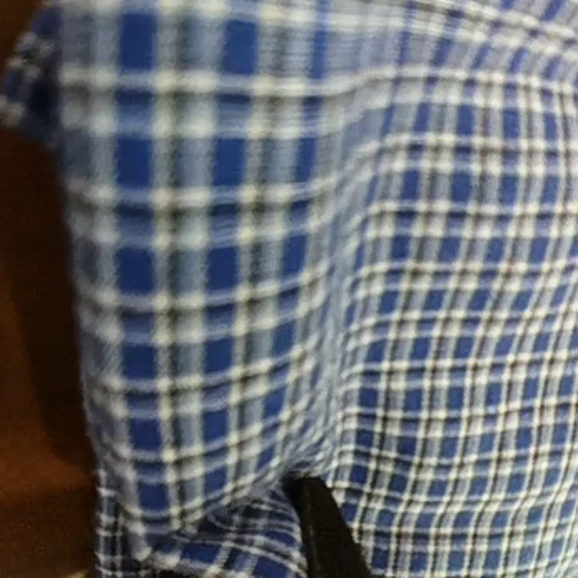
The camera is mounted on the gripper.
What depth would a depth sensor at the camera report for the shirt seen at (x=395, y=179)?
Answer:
9.5 centimeters or so.
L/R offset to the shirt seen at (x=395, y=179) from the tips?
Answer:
Probably 1.9 centimeters to the right.
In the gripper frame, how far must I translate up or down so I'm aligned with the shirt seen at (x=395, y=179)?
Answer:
5.3 centimeters up in the tool frame.
